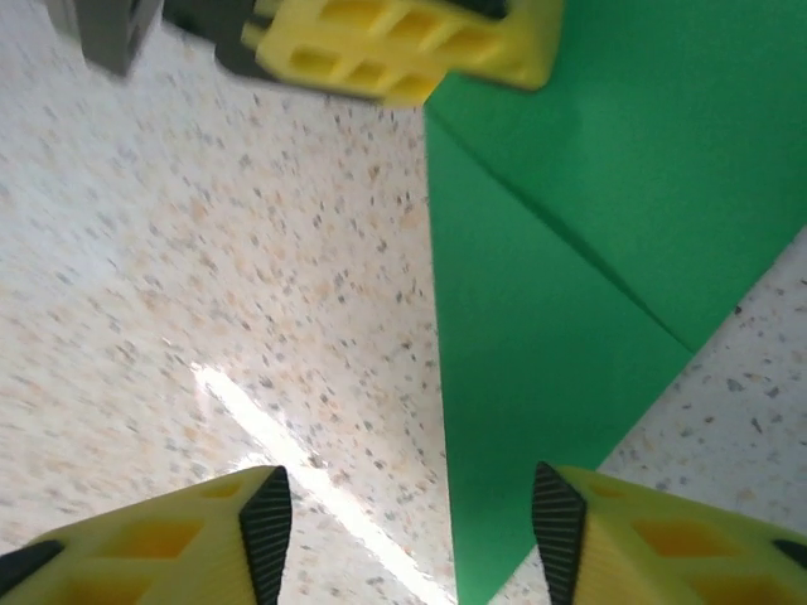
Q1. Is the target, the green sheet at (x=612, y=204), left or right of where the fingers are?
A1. right

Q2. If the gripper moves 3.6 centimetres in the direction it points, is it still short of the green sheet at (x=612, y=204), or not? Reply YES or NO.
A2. YES

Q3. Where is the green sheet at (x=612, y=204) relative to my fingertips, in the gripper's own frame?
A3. right by 5.1 centimetres, up by 4.0 centimetres and forward by 5.7 centimetres

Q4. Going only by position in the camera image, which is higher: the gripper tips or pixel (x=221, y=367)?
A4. pixel (x=221, y=367)

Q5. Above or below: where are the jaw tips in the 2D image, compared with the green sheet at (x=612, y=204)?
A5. below

